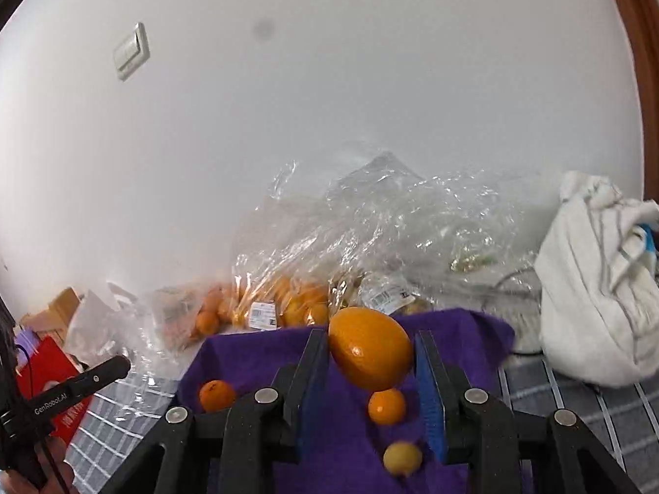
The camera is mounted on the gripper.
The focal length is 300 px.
For the orange at pixel x=371, y=351, the width is 29 mm.
The image puts the yellowish fruit at pixel x=402, y=458 at a depth of 182 mm.
The depth of the orange at pixel x=371, y=351 is 108 mm.
